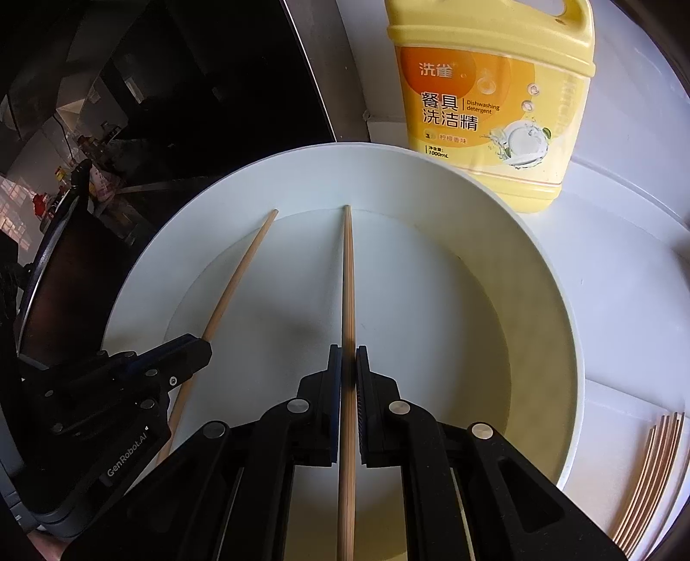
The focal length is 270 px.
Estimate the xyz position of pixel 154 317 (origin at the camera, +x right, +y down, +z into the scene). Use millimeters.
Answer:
(-164, 20, 183)

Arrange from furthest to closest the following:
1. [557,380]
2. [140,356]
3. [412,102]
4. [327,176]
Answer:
[327,176], [412,102], [140,356], [557,380]

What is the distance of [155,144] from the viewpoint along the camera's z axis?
0.294 metres

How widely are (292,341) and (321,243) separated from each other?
7.5 cm

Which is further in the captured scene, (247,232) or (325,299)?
(247,232)

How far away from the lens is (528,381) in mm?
103

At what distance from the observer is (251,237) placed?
0.706 ft

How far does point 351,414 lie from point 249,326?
101 mm

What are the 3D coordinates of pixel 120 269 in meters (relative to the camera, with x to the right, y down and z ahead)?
(-0.238, -0.027, 0.203)

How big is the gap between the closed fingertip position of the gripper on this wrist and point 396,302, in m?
0.052

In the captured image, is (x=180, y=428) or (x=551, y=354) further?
(x=180, y=428)

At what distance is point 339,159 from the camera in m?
0.164

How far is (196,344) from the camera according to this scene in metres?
0.133

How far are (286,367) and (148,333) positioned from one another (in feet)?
0.438

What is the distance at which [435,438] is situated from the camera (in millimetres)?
60

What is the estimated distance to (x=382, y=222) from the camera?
7.38 inches

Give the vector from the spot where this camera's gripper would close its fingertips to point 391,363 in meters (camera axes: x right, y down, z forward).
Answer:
(0.024, 0.002, 0.015)

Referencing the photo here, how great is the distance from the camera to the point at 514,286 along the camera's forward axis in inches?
4.55

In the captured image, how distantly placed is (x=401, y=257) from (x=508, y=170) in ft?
0.355

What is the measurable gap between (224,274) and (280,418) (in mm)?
169

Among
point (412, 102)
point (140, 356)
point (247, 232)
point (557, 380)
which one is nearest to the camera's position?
point (557, 380)

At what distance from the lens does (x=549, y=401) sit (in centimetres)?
8.0

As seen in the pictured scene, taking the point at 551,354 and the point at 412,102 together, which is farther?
the point at 412,102

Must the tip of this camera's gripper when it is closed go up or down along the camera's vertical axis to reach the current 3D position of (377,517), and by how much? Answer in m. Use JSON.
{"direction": "down", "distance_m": 0.082}

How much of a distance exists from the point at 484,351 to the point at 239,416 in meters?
0.155

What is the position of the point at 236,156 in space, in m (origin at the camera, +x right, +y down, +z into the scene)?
(-0.132, -0.167, 0.269)

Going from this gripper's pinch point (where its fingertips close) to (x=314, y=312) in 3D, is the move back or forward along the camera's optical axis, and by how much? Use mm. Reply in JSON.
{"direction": "forward", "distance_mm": 40}
